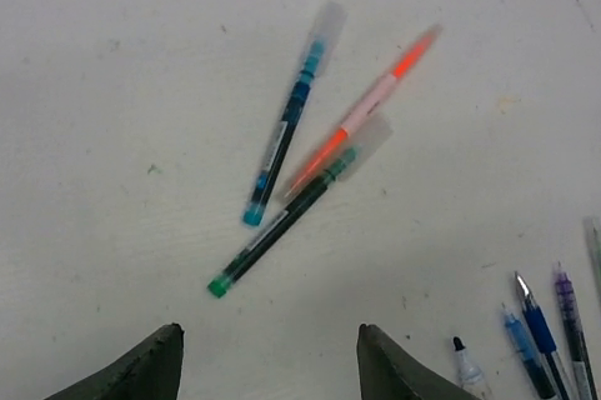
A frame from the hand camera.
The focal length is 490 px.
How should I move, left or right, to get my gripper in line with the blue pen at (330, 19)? right
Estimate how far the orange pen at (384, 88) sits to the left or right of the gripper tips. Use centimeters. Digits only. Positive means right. +6
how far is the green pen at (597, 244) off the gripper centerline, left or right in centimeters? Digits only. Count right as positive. +21
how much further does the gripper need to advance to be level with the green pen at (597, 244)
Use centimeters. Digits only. 14
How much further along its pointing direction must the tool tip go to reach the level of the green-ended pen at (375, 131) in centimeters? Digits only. 16
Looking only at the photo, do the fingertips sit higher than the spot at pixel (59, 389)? yes
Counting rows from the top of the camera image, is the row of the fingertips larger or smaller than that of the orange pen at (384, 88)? larger
